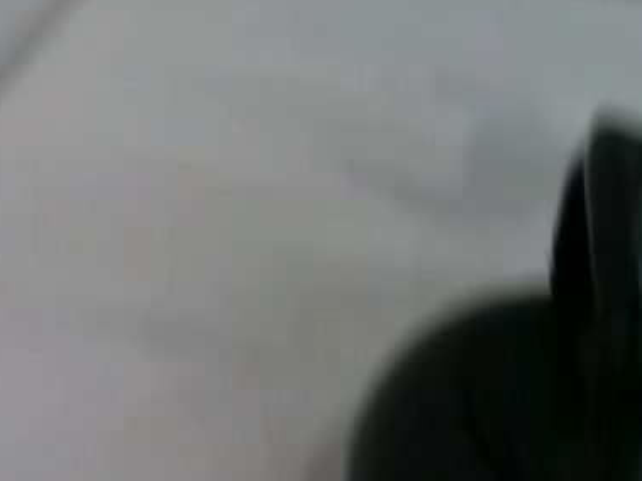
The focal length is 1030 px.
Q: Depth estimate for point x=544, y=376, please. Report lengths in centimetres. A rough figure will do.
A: 30 centimetres
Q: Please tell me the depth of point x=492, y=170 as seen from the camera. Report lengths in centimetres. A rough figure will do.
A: 54 centimetres
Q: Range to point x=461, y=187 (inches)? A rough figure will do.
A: 21 inches
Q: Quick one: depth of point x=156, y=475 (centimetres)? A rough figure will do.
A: 39 centimetres
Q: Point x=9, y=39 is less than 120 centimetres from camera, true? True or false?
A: True
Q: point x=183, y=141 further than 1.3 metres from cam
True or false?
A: False
